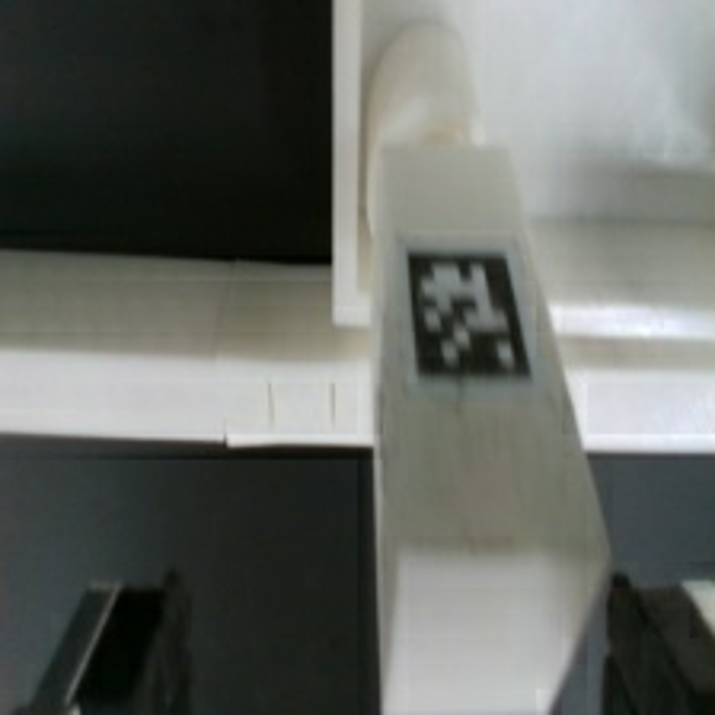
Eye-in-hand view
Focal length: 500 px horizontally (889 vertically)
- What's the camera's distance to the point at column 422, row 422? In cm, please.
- Approximately 8.6 centimetres.
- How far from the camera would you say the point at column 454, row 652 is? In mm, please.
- Approximately 86 millimetres.
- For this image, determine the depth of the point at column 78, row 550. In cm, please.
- Approximately 23.2 centimetres.
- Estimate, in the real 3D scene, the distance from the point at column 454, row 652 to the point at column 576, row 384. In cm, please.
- Approximately 8.7 centimetres.
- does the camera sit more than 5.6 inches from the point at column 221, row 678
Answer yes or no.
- Yes.
